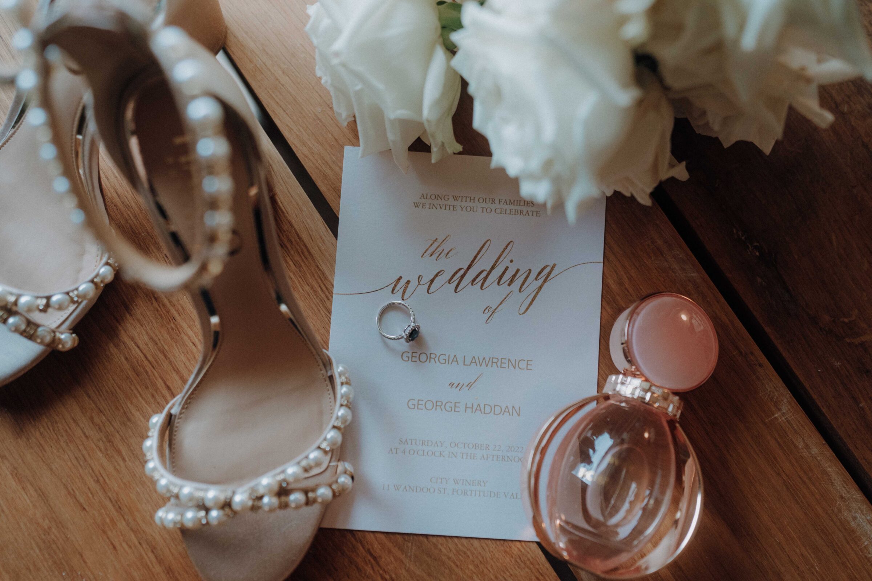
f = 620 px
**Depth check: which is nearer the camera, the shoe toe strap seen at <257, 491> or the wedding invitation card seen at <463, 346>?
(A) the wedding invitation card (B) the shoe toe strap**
B

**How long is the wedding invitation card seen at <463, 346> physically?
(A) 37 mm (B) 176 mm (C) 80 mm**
B

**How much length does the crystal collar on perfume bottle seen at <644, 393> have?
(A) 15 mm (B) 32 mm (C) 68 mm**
B

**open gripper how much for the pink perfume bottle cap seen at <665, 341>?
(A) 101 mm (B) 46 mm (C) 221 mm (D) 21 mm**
B

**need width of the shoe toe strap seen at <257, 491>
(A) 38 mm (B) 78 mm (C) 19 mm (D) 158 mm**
B

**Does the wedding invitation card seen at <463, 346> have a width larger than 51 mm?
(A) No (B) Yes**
B

